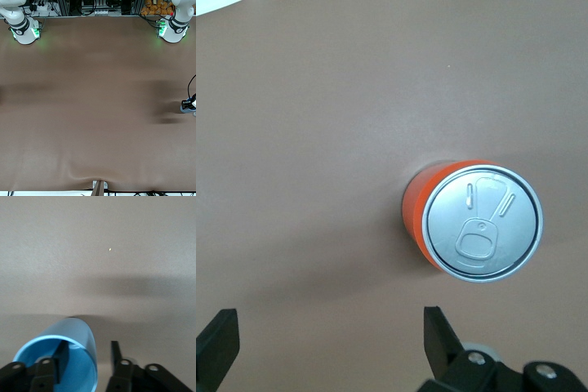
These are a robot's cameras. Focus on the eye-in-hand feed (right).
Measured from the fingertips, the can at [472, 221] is 326 millimetres away.
